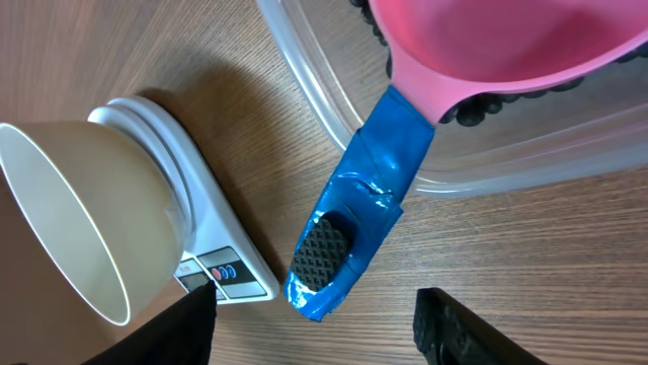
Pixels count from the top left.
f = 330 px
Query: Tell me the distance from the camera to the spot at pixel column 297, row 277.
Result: approximately 11.5 centimetres
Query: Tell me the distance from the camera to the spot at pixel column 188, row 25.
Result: approximately 22.9 centimetres
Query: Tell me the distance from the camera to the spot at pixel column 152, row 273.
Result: approximately 23.0 centimetres
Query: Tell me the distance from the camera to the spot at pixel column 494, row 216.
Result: approximately 16.5 centimetres
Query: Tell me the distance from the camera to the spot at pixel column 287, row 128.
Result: approximately 21.7 centimetres
